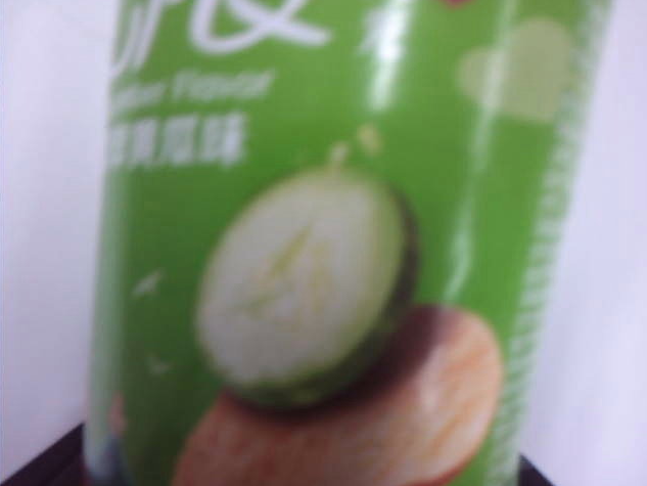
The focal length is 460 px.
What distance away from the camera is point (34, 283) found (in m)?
0.109

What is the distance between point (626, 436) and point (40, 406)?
0.153m

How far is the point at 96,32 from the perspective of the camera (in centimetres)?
10.4

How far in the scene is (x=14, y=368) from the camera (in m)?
0.112

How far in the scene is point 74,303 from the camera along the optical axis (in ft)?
0.362

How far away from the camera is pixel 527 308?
118 millimetres

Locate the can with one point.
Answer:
(334, 120)

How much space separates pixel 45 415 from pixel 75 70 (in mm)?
81

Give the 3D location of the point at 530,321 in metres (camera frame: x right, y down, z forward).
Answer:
(0.053, 0.020, 0.119)

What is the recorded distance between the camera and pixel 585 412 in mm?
125

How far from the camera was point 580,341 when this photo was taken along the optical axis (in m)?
0.122

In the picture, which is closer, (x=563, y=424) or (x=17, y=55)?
(x=17, y=55)

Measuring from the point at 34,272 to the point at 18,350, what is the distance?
19 millimetres

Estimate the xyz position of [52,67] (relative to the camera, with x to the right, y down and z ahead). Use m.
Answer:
(-0.060, -0.039, 0.105)

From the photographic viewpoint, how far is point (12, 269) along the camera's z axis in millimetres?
109

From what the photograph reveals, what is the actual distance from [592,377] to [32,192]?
0.147 meters
